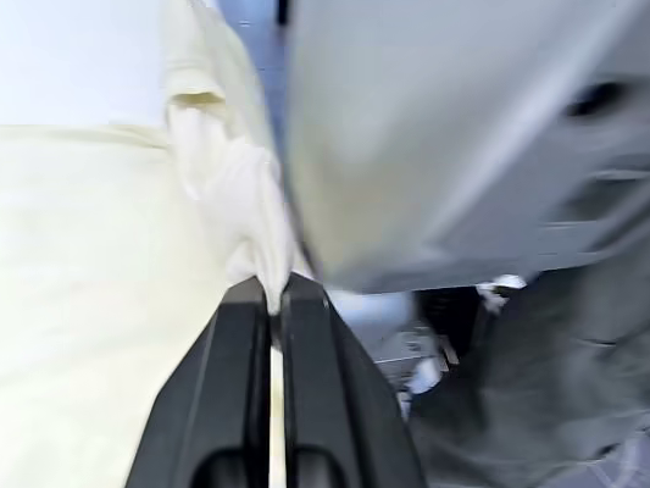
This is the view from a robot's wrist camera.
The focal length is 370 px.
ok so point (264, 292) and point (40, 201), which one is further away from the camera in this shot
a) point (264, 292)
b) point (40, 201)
b)
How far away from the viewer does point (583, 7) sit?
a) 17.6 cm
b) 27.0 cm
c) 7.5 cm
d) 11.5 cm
c)
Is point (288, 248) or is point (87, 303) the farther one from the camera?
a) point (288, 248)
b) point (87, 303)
b)
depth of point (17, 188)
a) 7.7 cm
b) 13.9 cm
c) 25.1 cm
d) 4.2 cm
c)
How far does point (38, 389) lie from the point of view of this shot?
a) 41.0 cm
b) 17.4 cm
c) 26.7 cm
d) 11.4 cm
b)
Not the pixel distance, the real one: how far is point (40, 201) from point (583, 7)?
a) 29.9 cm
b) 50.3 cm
a)
